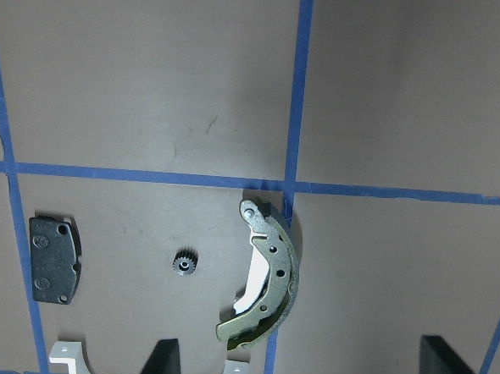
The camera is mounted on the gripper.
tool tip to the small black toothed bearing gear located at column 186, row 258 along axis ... 20 cm
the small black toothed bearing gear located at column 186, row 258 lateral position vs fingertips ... 9 cm left
